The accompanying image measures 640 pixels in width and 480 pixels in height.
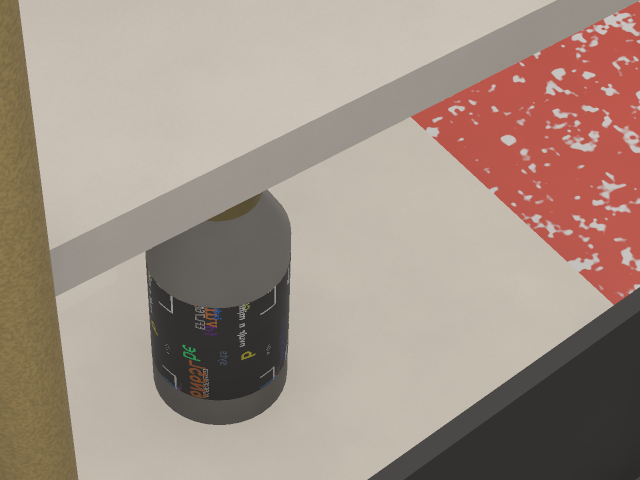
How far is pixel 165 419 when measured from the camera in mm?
634

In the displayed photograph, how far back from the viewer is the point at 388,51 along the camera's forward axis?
1.413ft

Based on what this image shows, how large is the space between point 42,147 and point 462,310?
297 millimetres

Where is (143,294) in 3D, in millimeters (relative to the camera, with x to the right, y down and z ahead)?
(-68, 21, 673)

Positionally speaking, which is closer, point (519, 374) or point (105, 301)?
point (519, 374)

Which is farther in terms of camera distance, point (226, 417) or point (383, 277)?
point (383, 277)

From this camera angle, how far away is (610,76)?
2.584 ft

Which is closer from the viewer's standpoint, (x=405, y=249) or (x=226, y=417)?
(x=226, y=417)

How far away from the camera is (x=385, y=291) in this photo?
2.225 ft

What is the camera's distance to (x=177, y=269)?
0.577 m

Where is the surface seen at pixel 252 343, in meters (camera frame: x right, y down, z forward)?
(-0.023, 0.036, 0.603)

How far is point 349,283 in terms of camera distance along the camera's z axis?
680 mm

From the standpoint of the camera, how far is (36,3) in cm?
43.8

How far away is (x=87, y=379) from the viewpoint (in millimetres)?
645

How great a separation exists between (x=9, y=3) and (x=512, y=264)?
1.307ft

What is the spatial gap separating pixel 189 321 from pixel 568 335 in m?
0.158
